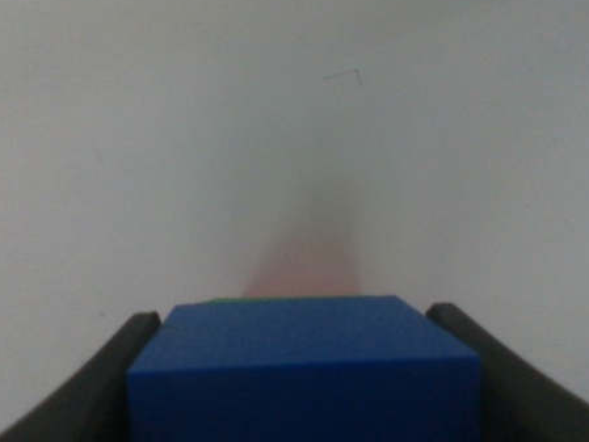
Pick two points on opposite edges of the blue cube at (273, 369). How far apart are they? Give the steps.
True size ≈ 5.6 cm
Opposite edges: (130, 369), (479, 369)
Apparent size = 479 − 130 = 349 px
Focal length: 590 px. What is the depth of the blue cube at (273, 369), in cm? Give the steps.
Distance = focal length × true size / apparent size = 590 × 5.6 / 349 = 9.5 cm
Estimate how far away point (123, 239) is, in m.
0.245
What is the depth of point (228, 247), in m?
0.246
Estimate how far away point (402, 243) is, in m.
0.252
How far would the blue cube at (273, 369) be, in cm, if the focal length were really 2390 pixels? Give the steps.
Distance = focal length × true size / apparent size = 2390 × 5.6 / 349 = 38.3 cm
